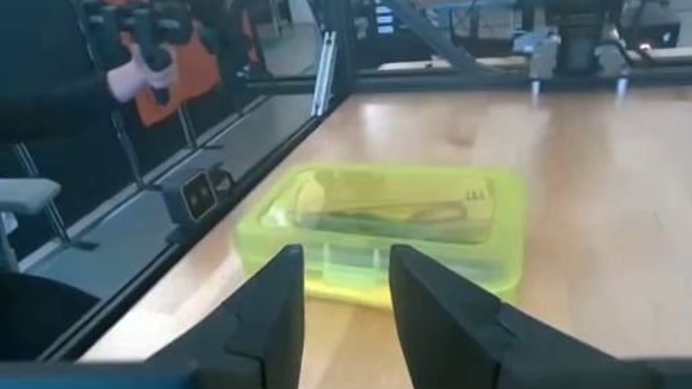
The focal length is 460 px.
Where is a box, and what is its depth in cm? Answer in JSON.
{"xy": [346, 210], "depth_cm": 41.5}
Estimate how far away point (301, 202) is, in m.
0.422
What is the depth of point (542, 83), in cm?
68.3
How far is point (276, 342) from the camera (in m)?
0.064
